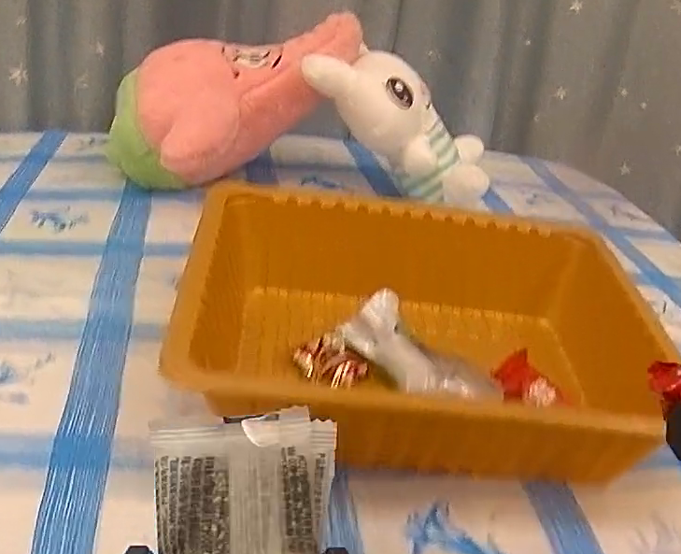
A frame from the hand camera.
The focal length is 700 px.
Tell me whether the spot at (x=262, y=510) is closer to the camera than the spot at (x=148, y=113).
a) No
b) Yes
b
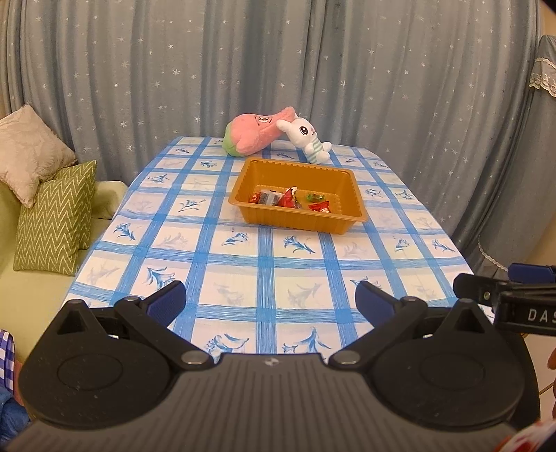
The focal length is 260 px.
Tell me whether the spot at (x=246, y=19) is closer to the camera than the spot at (x=334, y=304).
a) Yes
b) No
b
